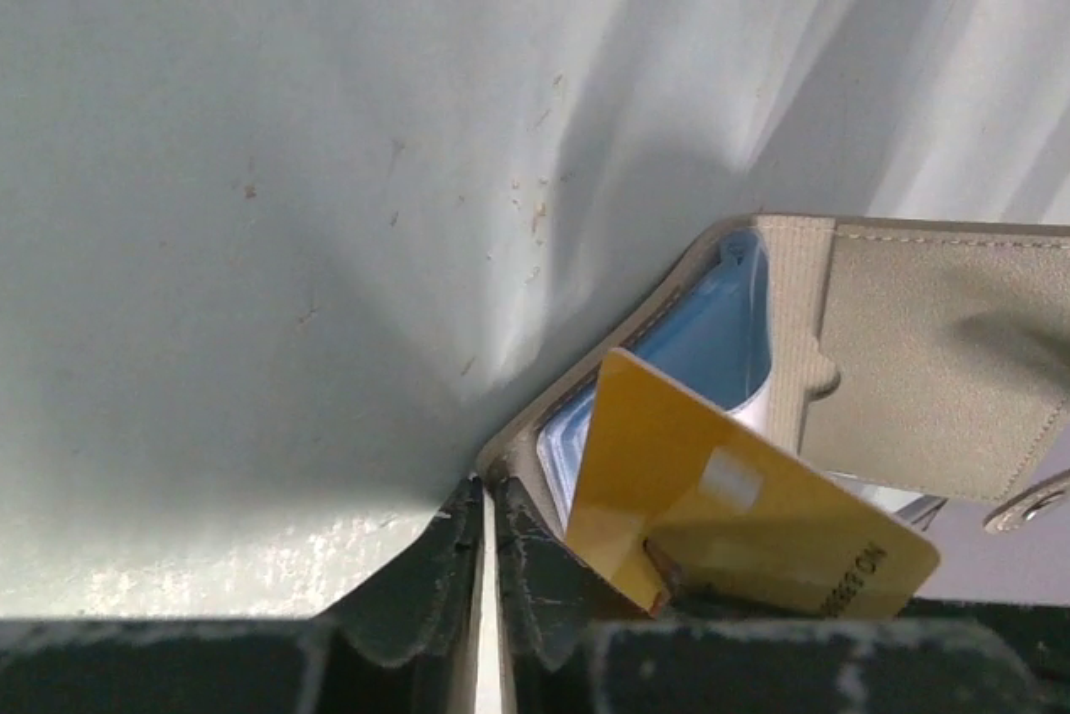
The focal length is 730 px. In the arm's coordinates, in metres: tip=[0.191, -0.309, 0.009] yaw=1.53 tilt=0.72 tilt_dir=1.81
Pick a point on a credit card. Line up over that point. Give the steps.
Credit card: pixel (716, 498)
Spot straight below the gripper: (474, 490)
Error right in the image ≈ 0.016 m
Error up in the image ≈ 0.022 m
Image right, in the arm's axes = (cos(yaw), sin(yaw)) = (cos(1.53), sin(1.53)) = (0.041, 0.999)
Image up, in the arm's axes = (-sin(yaw), cos(yaw)) = (-0.999, 0.041)
Move = error right × image right + error up × image up = 0.016 × (0.041, 0.999) + 0.022 × (-0.999, 0.041) = (-0.021, 0.017) m
Goal = tip + move = (0.191, -0.309) + (-0.021, 0.017) = (0.170, -0.292) m
Distance to move = √((-0.021)² + 0.017²) = 0.027 m
Lined up before moving (within 0.02 m)? 0.027 ≥ 0.02, so no
